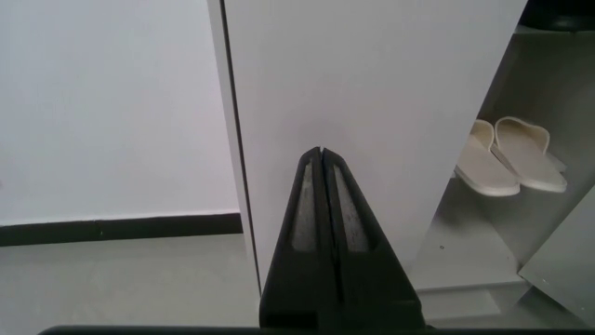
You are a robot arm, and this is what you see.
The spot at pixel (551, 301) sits sixty-five centimetres from the camera.
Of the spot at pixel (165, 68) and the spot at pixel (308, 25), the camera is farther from the spot at pixel (165, 68).
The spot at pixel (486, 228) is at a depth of sixty-two centimetres.
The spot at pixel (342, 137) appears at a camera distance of twenty-nine centimetres.
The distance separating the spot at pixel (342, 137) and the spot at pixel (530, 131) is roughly thirty-seven centimetres.
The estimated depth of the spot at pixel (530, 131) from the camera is forty-seven centimetres.
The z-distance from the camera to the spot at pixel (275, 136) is twenty-eight centimetres.
